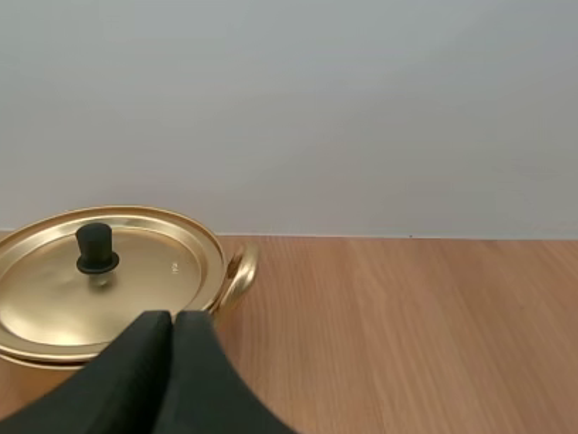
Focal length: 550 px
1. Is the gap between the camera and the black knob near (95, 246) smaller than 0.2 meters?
No.
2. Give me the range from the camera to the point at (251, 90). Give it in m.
Approximately 0.466 meters.
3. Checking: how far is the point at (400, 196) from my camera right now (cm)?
Approximately 52.0 centimeters.
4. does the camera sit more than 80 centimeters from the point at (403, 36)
No.
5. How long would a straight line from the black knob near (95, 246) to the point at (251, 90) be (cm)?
Approximately 20.2 centimeters.
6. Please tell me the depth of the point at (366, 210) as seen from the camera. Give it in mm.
Approximately 526 millimeters.
